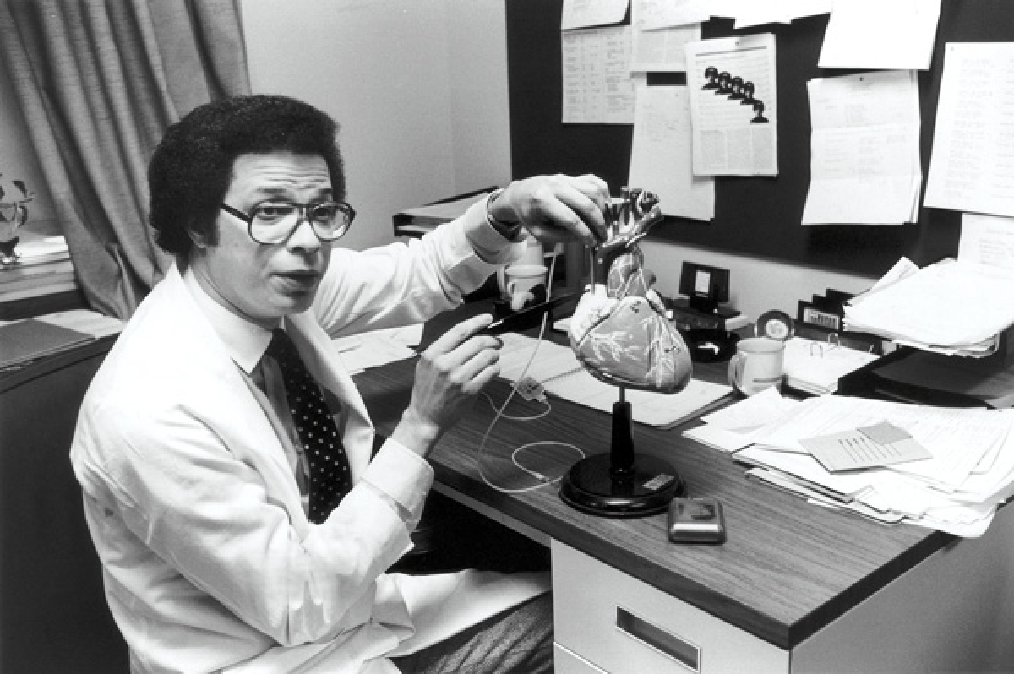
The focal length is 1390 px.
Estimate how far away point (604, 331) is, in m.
1.97
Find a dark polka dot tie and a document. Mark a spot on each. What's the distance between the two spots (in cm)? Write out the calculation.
Dark polka dot tie: pixel (313, 429), depth ≈ 212.2 cm
Document: pixel (864, 149), depth ≈ 247.6 cm
Gap across the image ≈ 104.6 cm
Depth gap = 247.6 − 212.2 = 35.4 cm
Straight-line distance = √(gap across the image² + depth gap²) = √(104.6² + 35.4²) = 110.4 cm
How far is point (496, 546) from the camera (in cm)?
233.8
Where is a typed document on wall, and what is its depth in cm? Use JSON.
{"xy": [734, 105], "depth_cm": 265.4}
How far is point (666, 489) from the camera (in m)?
1.98
